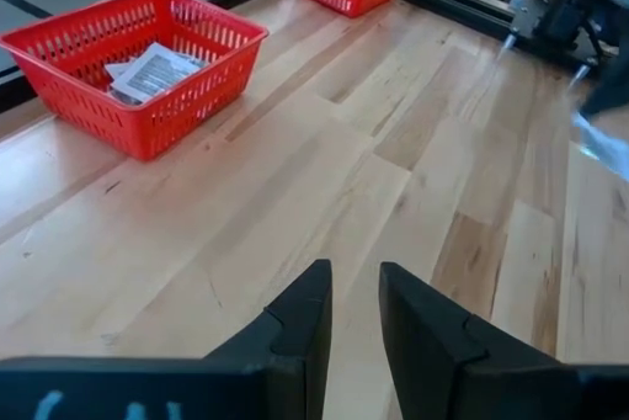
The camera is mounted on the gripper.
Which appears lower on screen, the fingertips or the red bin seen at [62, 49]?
the fingertips
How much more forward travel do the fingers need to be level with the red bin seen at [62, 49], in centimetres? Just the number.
21.5
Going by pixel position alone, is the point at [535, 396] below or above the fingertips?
below
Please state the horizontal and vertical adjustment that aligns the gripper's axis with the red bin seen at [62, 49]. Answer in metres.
0.204 to the left, 0.070 up
